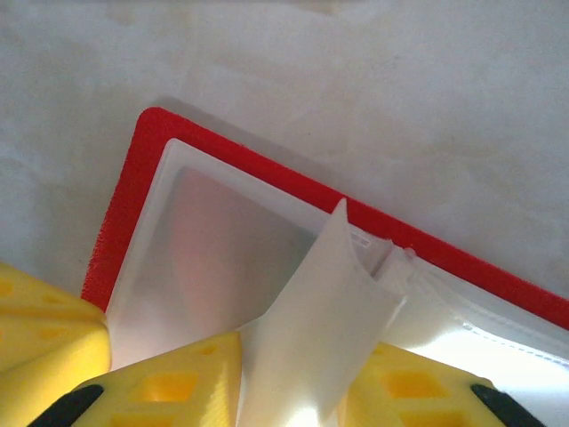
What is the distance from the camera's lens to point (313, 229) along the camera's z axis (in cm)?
8.8

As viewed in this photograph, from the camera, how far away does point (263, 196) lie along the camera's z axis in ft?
0.291

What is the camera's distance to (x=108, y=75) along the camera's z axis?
4.01 inches

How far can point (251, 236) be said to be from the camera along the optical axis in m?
0.091

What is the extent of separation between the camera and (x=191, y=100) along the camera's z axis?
0.319 feet

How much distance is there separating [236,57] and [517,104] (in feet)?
0.229

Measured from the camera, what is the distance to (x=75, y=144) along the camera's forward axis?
0.353ft

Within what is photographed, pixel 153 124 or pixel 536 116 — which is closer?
pixel 536 116

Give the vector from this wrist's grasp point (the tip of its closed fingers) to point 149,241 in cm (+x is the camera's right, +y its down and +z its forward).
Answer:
(-4.1, -2.8, 1.1)

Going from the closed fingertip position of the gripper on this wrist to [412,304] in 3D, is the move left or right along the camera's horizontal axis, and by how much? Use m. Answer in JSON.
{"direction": "right", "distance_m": 0.031}

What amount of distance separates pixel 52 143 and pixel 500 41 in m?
0.128

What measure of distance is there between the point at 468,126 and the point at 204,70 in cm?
6.9

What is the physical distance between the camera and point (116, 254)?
10.8 centimetres

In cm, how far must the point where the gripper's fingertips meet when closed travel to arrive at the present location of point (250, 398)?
1.8

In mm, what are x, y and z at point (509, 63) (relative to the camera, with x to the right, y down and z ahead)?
(51, -35, 79)

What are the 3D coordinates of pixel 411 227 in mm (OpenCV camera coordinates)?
(31, 2, 87)

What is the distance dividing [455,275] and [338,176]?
0.124 feet

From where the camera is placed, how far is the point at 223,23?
9.2 cm

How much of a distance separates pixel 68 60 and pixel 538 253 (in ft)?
0.458

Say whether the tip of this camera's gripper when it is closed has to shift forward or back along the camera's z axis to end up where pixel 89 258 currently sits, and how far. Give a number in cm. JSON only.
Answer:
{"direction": "forward", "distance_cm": 1.9}

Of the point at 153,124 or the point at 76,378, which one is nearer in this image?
the point at 76,378

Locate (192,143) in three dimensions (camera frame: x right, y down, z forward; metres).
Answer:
(-0.025, -0.020, 0.096)

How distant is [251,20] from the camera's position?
9.1 centimetres
